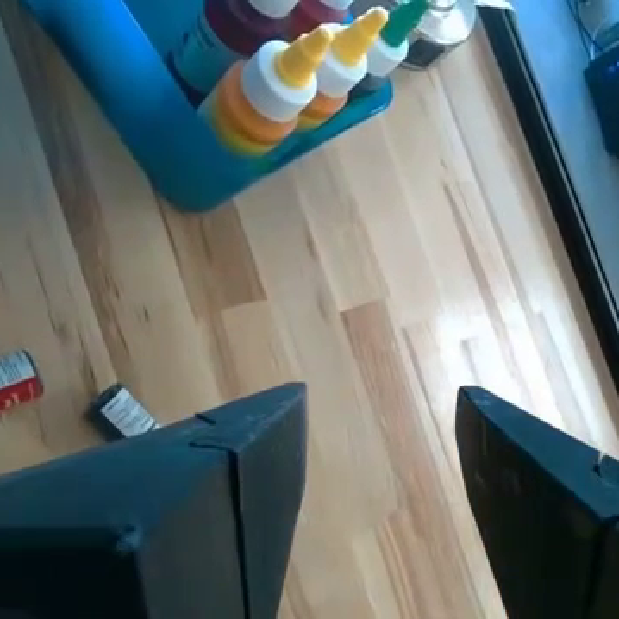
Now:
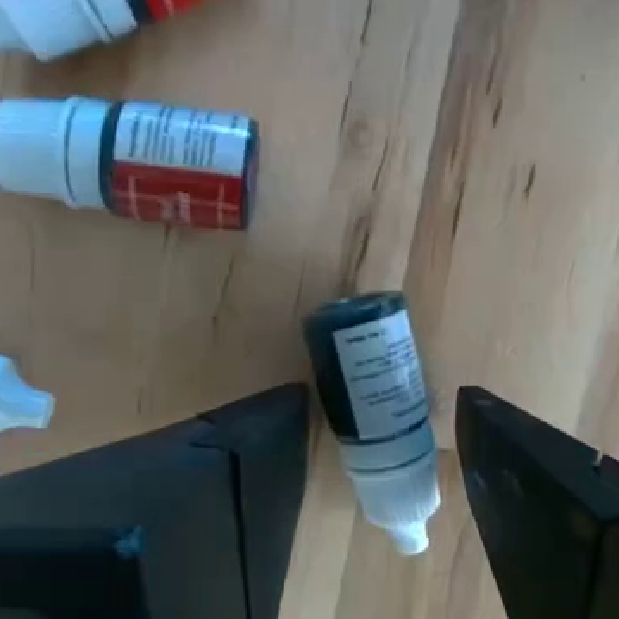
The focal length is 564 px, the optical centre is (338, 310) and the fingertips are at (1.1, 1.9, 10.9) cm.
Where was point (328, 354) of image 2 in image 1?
[103, 418]
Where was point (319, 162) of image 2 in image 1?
[54, 351]
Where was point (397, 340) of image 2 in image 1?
[127, 398]
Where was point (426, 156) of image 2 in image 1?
[97, 325]
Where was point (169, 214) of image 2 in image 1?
[9, 404]
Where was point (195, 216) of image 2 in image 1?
[21, 399]
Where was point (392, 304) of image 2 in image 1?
[117, 387]
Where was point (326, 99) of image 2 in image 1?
[41, 324]
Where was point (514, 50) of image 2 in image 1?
[111, 266]
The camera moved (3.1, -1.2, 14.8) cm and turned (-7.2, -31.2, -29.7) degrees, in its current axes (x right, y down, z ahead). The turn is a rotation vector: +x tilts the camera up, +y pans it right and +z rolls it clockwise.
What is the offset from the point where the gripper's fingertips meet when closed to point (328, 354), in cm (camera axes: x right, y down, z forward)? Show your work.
In image 1: (103, 418)
Lens distortion: small
Corrected for the turn = (103, 418) rotated by (7.2, 31.2, 29.7) degrees = (408, 298)
Disparity in x = 408 - 328 = 80 px
Pixels from centre = 408 - 338 = 70 px
Depth = (focal length * move right - pixels from centre * move ahead) / disparity = (564 * 3.1 - 70 * 14.8) / 80 = (1748.4 - 1036) / 80 = 712.4 / 80 = 8.9 cm
Right of the camera = (x - centre x) * depth / focal length = (328 - 338) * 8.9 / 564 = -0.2 cm
Down from the camera = (y - centre y) * depth / focal length = (354 - 310) * 8.9 / 564 = 0.7 cm
From the fingertips = (right, down, depth) - fingertips = (-0.2, 0.7, 8.9) - (1.1, 1.9, 10.9) = (-1.3, -1.2, -2.0) cm
Is that point where the fingertips would close? no
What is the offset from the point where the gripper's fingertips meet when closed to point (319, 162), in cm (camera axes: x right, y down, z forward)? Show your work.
In image 1: (54, 351)
Lens distortion: small
Corrected for the turn = (54, 351) rotated by (7.2, 31.2, 29.7) degrees = (402, 223)
Disparity in x = 402 - 319 = 83 px
Pixels from centre = 402 - 338 = 64 px
Depth = (focal length * move right - pixels from centre * move ahead) / disparity = (564 * 3.1 - 64 * 14.8) / 83 = (1748.4 - 947.2) / 83 = 801.2 / 83 = 9.7 cm
Right of the camera = (x - centre x) * depth / focal length = (319 - 338) * 9.7 / 564 = -0.3 cm
Down from the camera = (y - centre y) * depth / focal length = (162 - 310) * 9.7 / 564 = -2.5 cm
From the fingertips = (right, down, depth) - fingertips = (-0.3, -2.5, 9.7) - (1.1, 1.9, 10.9) = (-1.4, -4.4, -1.2) cm
Is that point where the fingertips would close? no
